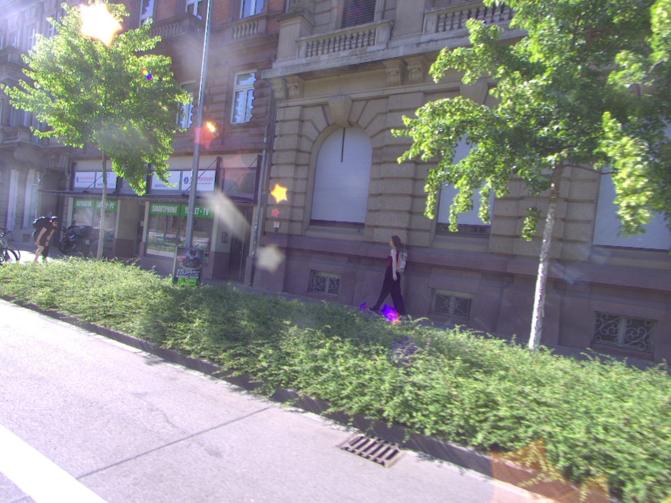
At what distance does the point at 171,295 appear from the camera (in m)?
7.04

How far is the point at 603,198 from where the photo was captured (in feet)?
29.5

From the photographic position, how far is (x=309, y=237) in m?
12.4

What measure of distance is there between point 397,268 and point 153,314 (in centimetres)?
551

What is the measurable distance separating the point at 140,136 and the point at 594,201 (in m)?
11.1

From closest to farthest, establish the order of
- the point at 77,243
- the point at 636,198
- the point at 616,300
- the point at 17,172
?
the point at 636,198 → the point at 616,300 → the point at 77,243 → the point at 17,172

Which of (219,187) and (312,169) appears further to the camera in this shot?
(219,187)

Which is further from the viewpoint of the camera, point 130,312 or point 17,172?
point 17,172

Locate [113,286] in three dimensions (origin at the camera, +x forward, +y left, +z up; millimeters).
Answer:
(7556, 4157, -629)

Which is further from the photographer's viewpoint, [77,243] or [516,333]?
[77,243]

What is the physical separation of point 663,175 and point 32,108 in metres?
11.3

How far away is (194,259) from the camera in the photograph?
931 cm

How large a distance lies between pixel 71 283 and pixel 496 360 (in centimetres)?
739

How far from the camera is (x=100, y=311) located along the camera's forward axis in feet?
21.5

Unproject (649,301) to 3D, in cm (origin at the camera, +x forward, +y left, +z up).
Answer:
(828, -607, -94)

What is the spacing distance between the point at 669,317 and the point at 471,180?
5493 mm

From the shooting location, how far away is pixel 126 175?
10581 mm

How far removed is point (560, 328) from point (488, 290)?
1.61m

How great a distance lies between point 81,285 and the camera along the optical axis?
7553mm

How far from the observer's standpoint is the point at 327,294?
11.9 m

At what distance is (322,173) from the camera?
12544 millimetres

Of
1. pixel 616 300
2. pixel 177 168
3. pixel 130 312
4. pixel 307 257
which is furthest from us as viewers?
pixel 177 168

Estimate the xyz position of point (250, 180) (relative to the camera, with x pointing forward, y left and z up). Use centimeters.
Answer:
(1552, 323, 258)
